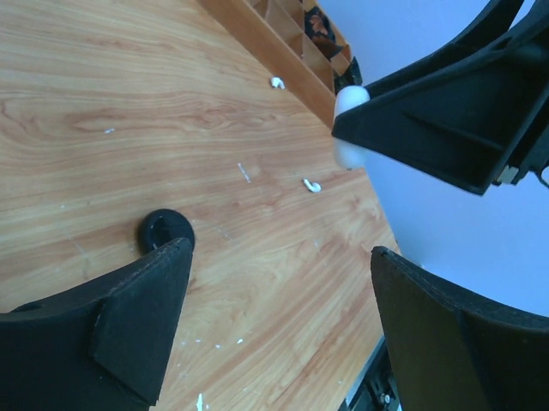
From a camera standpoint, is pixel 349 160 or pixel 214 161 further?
pixel 214 161

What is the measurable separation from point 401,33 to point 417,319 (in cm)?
75.2

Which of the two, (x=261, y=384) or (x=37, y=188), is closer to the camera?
(x=37, y=188)

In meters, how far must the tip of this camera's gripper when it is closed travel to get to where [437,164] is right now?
0.093

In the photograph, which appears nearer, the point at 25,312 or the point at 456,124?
the point at 25,312

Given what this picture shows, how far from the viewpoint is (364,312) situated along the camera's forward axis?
0.500 m

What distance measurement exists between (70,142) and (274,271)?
233 mm

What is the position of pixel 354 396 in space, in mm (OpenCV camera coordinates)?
(93, 235, 413)

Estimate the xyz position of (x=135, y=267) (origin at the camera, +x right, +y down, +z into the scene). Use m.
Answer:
(-0.047, 0.019, 0.109)

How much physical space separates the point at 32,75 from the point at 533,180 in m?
0.770

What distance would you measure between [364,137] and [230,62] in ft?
1.112

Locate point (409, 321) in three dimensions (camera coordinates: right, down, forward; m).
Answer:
(0.040, 0.035, 0.102)

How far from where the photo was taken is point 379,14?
71.1 cm

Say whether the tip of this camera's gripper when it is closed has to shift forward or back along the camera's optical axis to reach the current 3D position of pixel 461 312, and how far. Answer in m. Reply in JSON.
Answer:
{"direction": "back", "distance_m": 0.074}

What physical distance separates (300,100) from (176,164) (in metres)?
0.322

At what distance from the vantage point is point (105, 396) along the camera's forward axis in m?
0.081

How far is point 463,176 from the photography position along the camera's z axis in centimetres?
16.7

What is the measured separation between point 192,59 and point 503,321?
1.350 feet

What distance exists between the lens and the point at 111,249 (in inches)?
9.75

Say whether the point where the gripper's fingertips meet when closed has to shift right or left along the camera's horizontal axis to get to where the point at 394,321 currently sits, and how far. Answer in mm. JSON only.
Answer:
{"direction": "right", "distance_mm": 41}

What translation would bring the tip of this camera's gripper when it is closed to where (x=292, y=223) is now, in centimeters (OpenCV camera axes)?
(1.7, 0.0, 28.7)

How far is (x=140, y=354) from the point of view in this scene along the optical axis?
9.9cm

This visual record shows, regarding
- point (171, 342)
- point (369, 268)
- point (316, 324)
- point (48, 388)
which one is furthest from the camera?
point (369, 268)

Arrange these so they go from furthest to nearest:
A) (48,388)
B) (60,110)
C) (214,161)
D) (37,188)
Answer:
(214,161) → (60,110) → (37,188) → (48,388)

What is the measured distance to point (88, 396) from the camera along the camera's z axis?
76mm

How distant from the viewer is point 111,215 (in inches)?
10.09

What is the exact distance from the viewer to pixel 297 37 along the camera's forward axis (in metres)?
0.563
